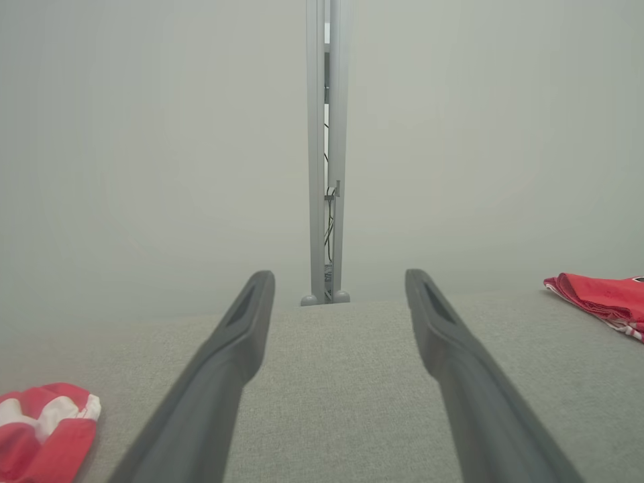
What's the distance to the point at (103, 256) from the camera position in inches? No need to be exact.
roughly 27 inches

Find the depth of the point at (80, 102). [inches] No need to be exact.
roughly 23 inches

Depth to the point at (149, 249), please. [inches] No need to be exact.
roughly 27 inches

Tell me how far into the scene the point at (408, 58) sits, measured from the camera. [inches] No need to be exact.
roughly 25 inches

